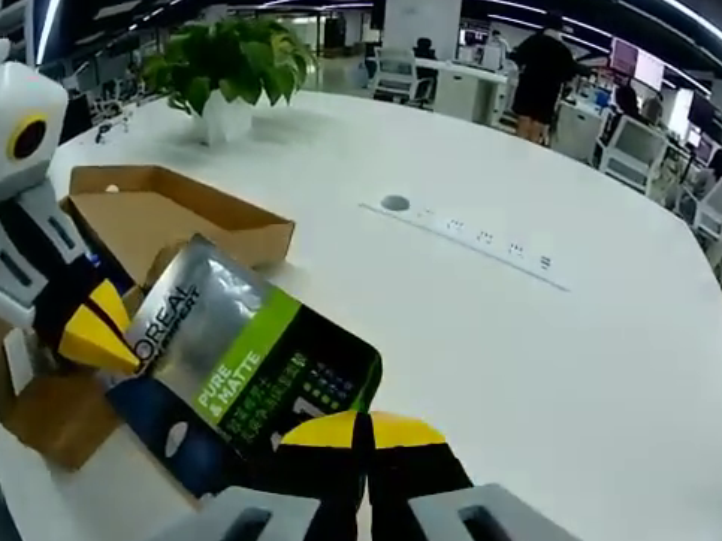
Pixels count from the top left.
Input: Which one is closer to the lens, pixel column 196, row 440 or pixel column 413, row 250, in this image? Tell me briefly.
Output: Going with pixel column 196, row 440.
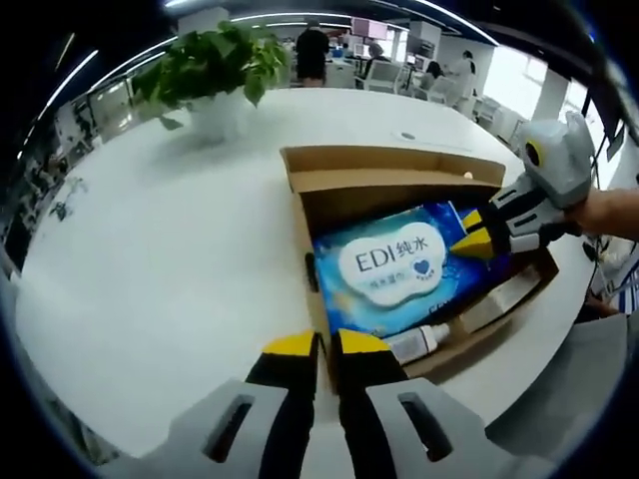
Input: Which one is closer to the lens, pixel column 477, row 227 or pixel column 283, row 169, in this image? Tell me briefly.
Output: Going with pixel column 477, row 227.
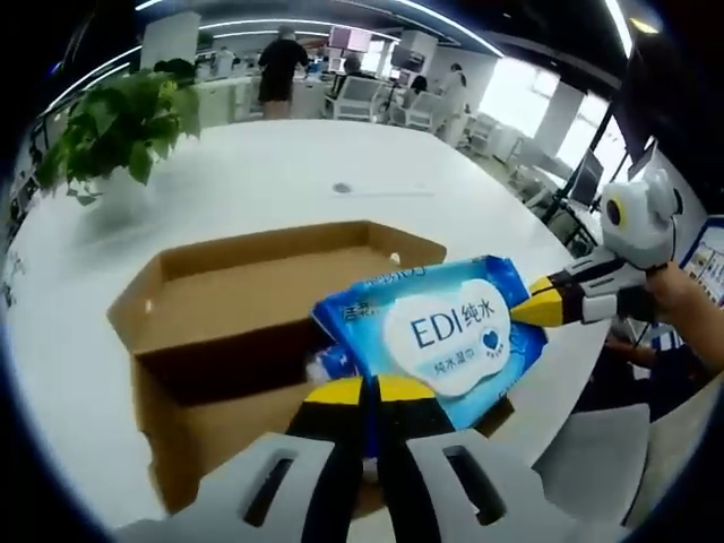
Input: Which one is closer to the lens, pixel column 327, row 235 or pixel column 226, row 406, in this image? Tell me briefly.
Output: Going with pixel column 226, row 406.
